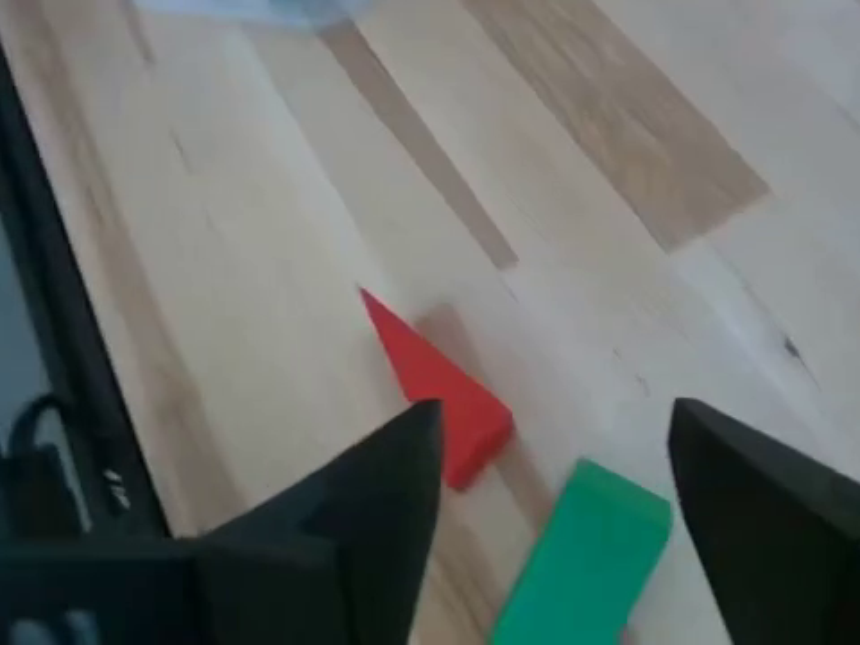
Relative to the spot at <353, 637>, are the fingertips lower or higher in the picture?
In the picture, the fingertips appear higher than the spot at <353, 637>.
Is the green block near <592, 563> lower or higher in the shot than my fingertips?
In the shot, the green block near <592, 563> appears lower than the fingertips.
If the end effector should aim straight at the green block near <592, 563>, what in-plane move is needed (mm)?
Approximately 12 mm right and 54 mm down.
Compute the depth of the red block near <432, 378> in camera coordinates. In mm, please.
Maybe 154 mm.
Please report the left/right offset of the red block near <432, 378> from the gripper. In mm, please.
30 mm left or so.
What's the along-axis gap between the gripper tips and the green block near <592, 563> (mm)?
22 mm.
